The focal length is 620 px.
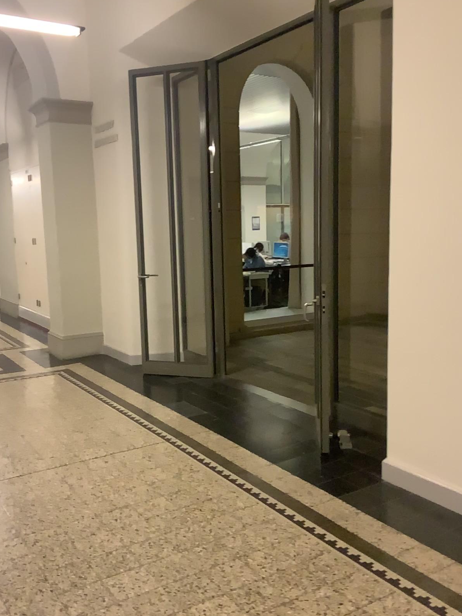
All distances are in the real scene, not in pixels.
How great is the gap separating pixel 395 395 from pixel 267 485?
0.92 metres

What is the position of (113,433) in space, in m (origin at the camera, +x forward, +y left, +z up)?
(4.59, 0.87, -0.93)

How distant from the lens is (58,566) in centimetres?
283

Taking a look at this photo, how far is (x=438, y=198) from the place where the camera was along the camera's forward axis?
10.7ft

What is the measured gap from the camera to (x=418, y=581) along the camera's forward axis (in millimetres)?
2646

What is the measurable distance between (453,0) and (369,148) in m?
1.81

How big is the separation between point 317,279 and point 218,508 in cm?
215

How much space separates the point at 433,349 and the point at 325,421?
1.56 m

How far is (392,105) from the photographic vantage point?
3394mm

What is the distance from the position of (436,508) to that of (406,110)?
215cm

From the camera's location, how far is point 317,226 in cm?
480

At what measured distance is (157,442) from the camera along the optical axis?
4417mm

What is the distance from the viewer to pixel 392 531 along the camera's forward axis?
10.1 feet

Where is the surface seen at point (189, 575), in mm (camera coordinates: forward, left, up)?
(2734, 184, -1180)

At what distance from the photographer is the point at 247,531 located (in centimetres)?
311

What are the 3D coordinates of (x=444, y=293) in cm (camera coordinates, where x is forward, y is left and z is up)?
(328, -114, 8)

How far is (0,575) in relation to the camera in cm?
278

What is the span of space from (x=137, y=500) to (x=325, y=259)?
7.56ft
